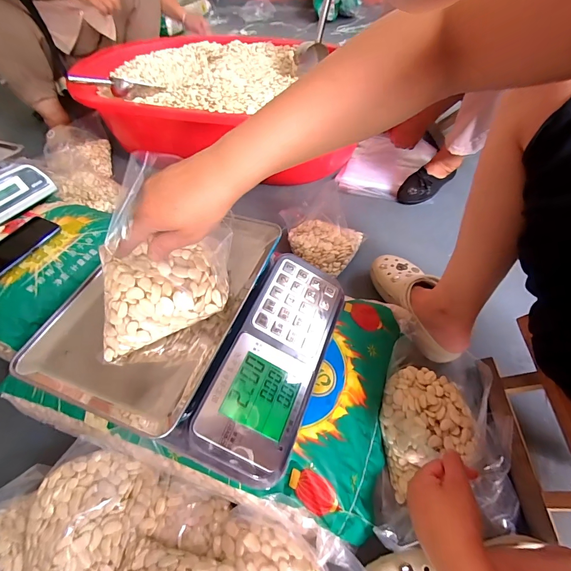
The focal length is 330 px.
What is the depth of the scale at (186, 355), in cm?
47.7
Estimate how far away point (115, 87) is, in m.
0.962
